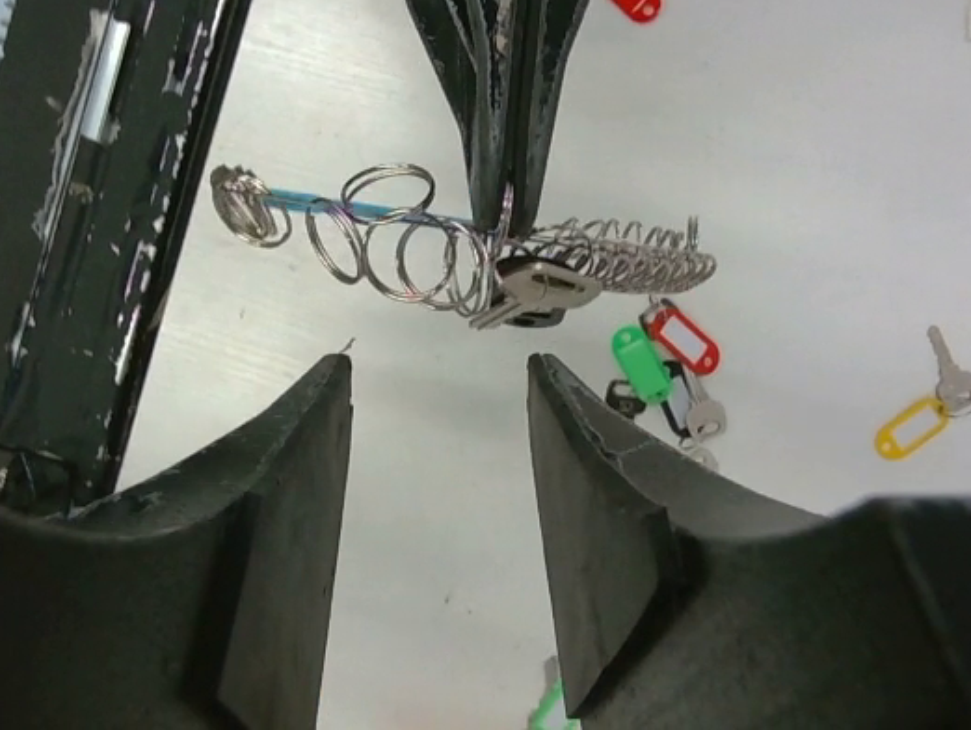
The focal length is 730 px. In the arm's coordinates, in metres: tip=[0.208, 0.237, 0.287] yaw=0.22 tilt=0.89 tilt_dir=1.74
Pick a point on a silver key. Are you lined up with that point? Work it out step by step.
Silver key: at (538, 283)
Where the gripper would land, going straight down: (419, 315)
Offset right in the picture: about 0.024 m
Offset up in the picture: about 0.017 m
Picture right, in the arm's axes = (cos(yaw), sin(yaw)) = (cos(0.22), sin(0.22)) = (0.976, 0.218)
Picture up, in the arm's axes = (-sin(yaw), cos(yaw)) = (-0.218, 0.976)
Move = offset right * picture right + offset up * picture up = 0.024 * (0.976, 0.218) + 0.017 * (-0.218, 0.976) = (0.020, 0.022) m
Target = tip + move = (0.208, 0.237) + (0.020, 0.022) = (0.228, 0.259) m
Length of the move = sqrt(0.020^2 + 0.022^2) = 0.030 m
Lined up (within 0.02 m)? 0.030 >= 0.02, so no
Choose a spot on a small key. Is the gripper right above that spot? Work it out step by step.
Small key: at (707, 414)
Where the gripper would land, going straight down: (419, 315)
Offset right in the picture: about 0.171 m
Offset up in the picture: about -0.060 m
Picture right, in the arm's axes = (cos(yaw), sin(yaw)) = (cos(0.22), sin(0.22)) = (0.976, 0.218)
Picture up, in the arm's axes = (-sin(yaw), cos(yaw)) = (-0.218, 0.976)
Move = offset right * picture right + offset up * picture up = 0.171 * (0.976, 0.218) + (-0.060) * (-0.218, 0.976) = (0.180, -0.021) m
Target = tip + move = (0.208, 0.237) + (0.180, -0.021) = (0.388, 0.216) m
Length of the move = sqrt(0.180^2 + (-0.021)^2) = 0.181 m
Lined up (within 0.02 m)? 0.181 >= 0.02, so no
